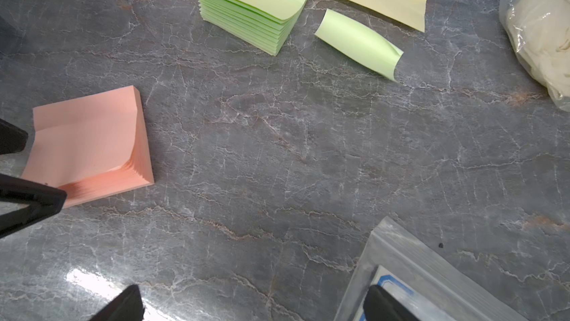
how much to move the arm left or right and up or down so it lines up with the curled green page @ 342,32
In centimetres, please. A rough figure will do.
right by 8, up by 10
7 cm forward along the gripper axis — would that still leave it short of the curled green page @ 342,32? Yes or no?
yes
